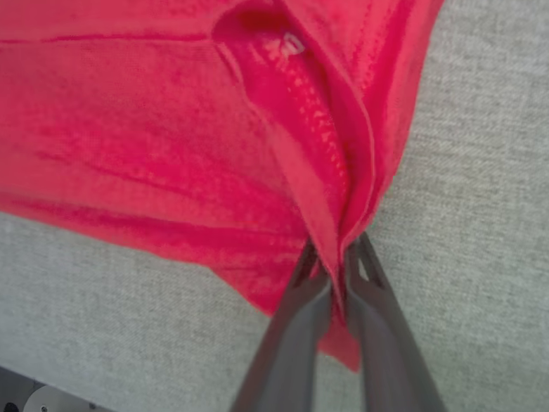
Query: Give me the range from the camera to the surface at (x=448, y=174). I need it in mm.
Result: 90 millimetres
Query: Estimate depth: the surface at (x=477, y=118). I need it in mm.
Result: 87 millimetres
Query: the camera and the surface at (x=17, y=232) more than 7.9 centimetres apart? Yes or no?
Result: yes
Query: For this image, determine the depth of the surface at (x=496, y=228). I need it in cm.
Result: 8.8 centimetres
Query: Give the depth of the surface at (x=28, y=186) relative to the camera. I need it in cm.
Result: 12.5 centimetres
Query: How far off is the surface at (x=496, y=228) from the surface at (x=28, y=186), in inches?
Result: 5.8 inches
